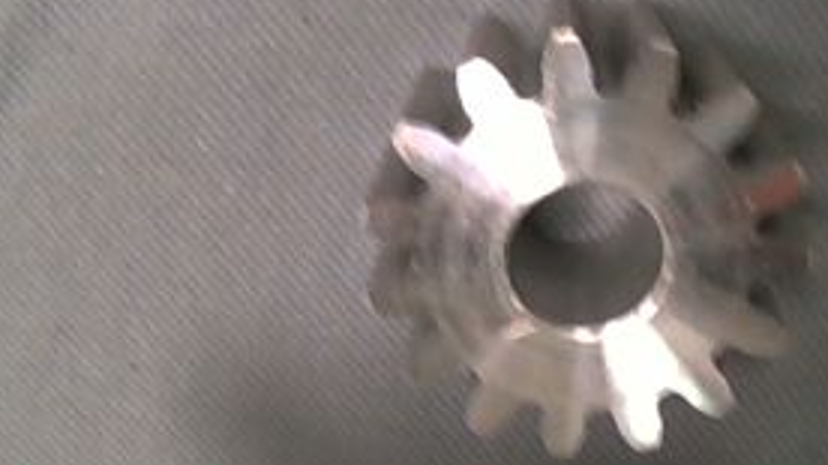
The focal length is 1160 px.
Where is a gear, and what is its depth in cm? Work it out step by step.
Pixel: (577, 250)
Edges: (431, 78), (719, 367)
Span in pixels = sqrt((719 - 431)**2 + (367 - 78)**2) = 408 px
Actual span ~ 4.5 cm
Depth = focal length * actual span / span in pixels = 1160 * 4.5 / 408 = 12.8 cm
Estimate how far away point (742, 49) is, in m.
0.12
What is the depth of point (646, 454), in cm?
14.4
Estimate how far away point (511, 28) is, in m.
0.12
